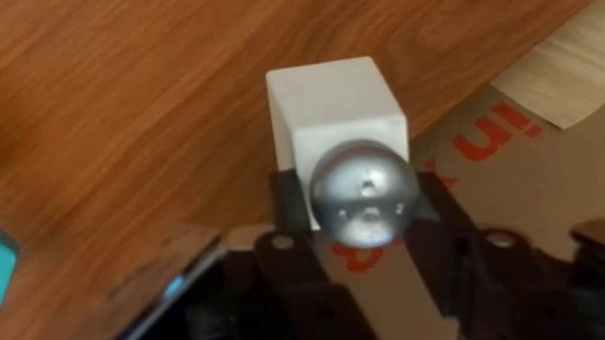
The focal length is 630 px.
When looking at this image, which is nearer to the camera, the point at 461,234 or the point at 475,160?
the point at 461,234

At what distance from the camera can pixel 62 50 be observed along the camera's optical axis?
0.258 m

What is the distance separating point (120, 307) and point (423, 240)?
8.2 cm

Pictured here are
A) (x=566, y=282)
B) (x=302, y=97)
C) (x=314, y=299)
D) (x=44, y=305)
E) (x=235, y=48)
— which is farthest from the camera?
(x=44, y=305)

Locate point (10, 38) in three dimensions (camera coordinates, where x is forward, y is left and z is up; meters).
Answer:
(0.250, 0.121, 0.055)

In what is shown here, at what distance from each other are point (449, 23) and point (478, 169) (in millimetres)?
69

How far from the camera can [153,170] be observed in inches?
11.42

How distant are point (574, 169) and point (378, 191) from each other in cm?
15.1

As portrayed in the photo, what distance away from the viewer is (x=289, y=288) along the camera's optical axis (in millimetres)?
106

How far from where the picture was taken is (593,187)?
26.0 centimetres

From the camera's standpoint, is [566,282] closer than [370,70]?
Yes

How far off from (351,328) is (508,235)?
5.4cm

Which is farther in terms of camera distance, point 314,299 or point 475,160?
point 475,160

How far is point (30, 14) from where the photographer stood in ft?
0.815

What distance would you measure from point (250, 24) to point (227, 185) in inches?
3.11

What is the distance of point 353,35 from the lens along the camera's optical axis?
0.941 feet

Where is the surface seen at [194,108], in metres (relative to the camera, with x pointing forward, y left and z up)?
(0.282, 0.049, 0.028)

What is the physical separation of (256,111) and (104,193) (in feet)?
0.267

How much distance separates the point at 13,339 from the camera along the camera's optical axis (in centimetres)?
30.9

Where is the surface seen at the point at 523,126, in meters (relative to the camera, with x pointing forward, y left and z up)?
(0.298, -0.101, 0.020)

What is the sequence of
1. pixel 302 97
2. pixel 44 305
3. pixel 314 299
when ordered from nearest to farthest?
pixel 314 299
pixel 302 97
pixel 44 305

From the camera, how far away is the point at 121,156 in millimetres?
284

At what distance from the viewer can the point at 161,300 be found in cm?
10.5
